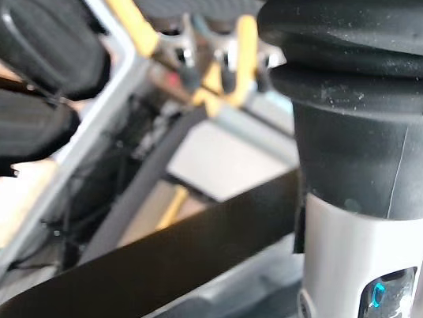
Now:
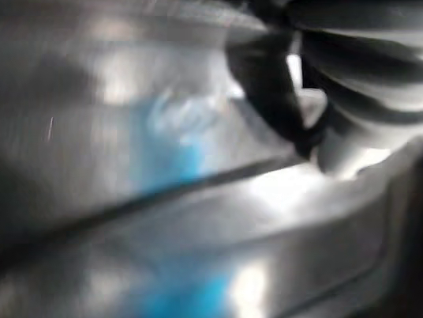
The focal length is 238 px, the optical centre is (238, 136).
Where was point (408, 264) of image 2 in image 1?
out of view
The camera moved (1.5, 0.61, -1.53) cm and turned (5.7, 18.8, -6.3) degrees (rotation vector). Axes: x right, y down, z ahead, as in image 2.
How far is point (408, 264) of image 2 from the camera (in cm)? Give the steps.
Same point in image 1: out of view, so can't triangulate
Depth by eye ≈ 15.0 cm
